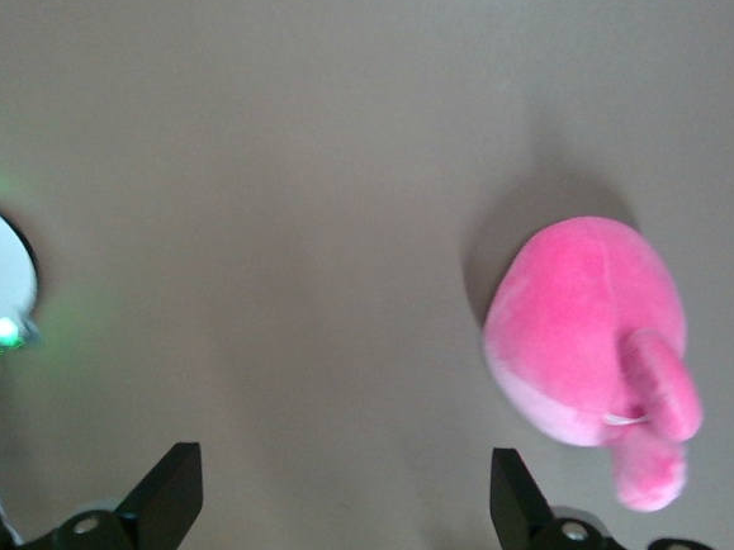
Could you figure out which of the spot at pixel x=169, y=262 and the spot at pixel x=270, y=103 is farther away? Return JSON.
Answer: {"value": "spot at pixel x=169, y=262"}
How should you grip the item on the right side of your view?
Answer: Close your fingers gently around its body, since it looks soft and squashy.
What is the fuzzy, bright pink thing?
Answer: A plush toy
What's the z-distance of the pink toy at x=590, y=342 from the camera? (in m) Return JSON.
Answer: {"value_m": 0.309}
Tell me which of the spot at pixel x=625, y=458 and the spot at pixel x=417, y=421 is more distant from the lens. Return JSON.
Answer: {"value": "spot at pixel x=417, y=421"}
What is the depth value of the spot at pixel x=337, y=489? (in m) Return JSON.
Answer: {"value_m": 0.563}
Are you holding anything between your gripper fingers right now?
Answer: No, the space between your fingers is empty.
